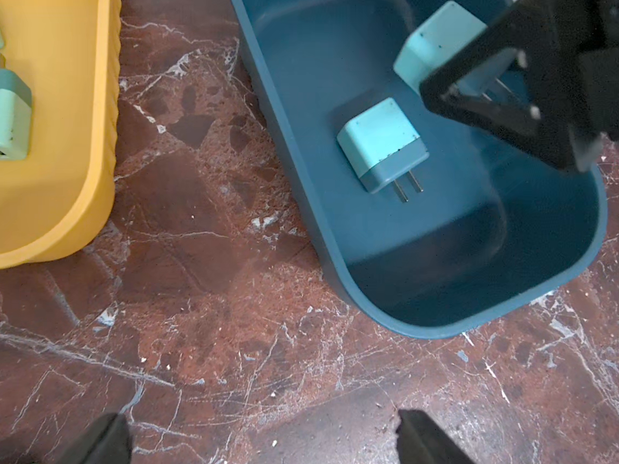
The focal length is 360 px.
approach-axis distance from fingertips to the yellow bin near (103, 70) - 13.5 cm
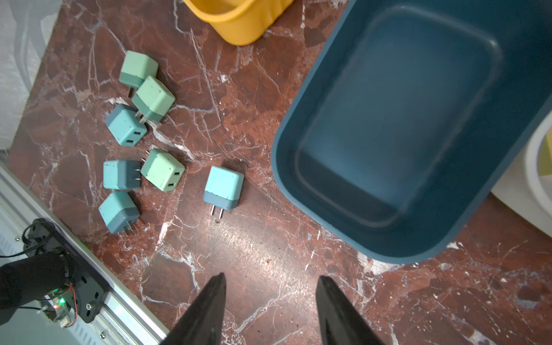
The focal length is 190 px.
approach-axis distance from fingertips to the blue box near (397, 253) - 5.7 cm
